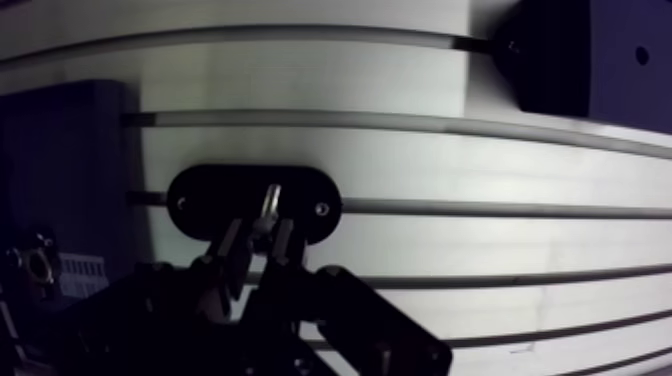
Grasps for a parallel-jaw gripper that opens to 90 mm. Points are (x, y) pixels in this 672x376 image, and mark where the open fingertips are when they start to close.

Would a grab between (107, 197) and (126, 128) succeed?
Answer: No

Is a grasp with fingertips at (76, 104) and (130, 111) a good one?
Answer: No

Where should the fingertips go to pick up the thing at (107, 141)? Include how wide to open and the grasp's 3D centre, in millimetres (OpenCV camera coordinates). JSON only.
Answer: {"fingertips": [[93, 164], [140, 174]], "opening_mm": 36, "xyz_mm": [-134, -18, 210]}

